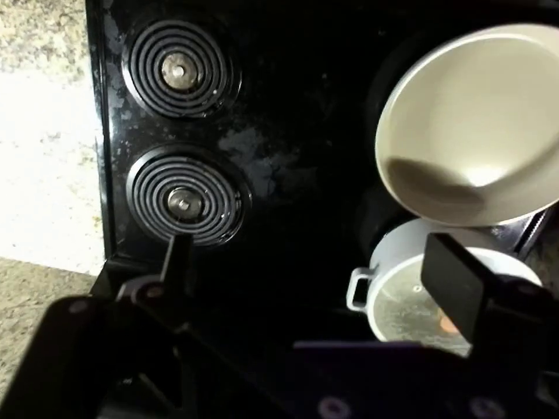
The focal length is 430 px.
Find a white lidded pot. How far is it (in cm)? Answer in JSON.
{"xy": [392, 255], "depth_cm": 66.9}
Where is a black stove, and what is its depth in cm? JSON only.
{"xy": [299, 145], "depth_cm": 67.7}
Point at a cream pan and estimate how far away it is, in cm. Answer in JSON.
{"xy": [485, 116], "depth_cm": 61.1}
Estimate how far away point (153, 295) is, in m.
0.113
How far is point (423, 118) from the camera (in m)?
0.621
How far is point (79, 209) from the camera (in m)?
0.872
